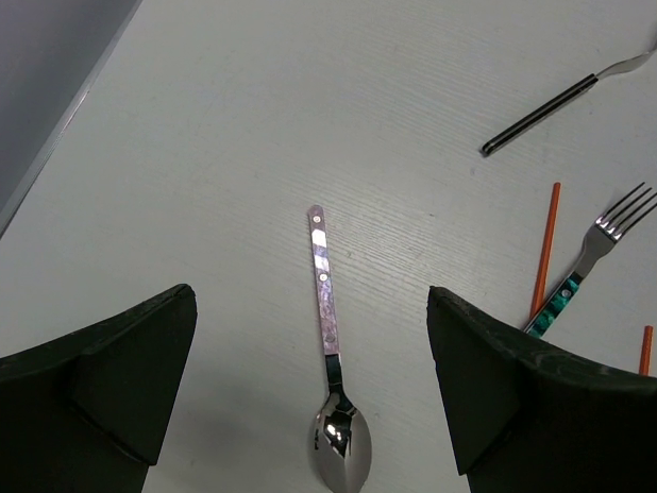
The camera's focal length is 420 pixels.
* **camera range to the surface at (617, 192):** 0.346 m
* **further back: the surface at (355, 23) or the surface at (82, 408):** The surface at (355, 23)
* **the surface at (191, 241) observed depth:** 0.329 m
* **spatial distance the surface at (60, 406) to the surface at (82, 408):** 0.008 m
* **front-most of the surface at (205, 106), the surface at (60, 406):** The surface at (60, 406)
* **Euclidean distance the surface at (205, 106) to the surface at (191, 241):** 0.114 m
